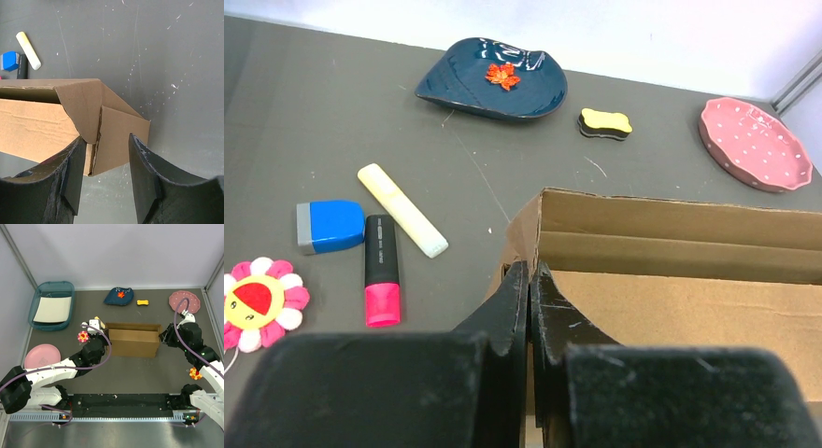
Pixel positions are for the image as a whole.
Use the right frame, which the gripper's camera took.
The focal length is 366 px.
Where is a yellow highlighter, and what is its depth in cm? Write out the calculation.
Position in the image: (402, 209)
Edge pixels: (363, 167), (440, 252)
Apparent span = sqrt((440 - 363)**2 + (252 - 167)**2) = 115 px
True span ~ 11.5 cm
Depth = focal length * true span / apparent span = 366 * 11.5 / 115 = 36.6 cm
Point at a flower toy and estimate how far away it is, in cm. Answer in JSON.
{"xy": [257, 303], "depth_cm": 26.8}
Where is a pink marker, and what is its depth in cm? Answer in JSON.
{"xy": [380, 282], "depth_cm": 30.4}
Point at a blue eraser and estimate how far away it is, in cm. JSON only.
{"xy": [332, 226], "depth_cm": 31.4}
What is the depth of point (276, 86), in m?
0.404
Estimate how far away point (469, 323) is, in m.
0.087
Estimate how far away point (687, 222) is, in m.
0.170
